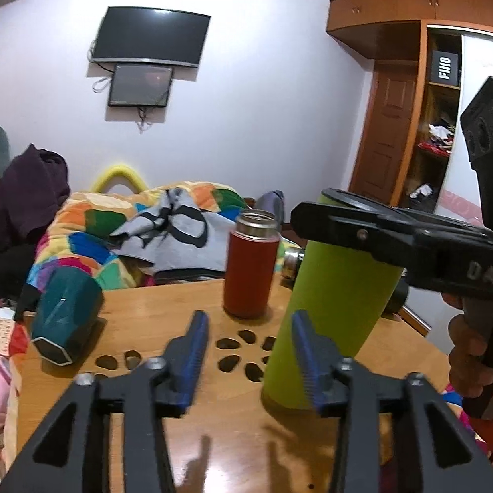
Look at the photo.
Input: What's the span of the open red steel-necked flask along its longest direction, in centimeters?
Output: Approximately 13.8 cm.
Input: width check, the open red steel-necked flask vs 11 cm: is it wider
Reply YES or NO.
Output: NO
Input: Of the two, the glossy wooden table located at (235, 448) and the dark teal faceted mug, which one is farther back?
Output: Probably the dark teal faceted mug.
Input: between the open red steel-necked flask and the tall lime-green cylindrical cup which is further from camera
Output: The open red steel-necked flask is more distant.
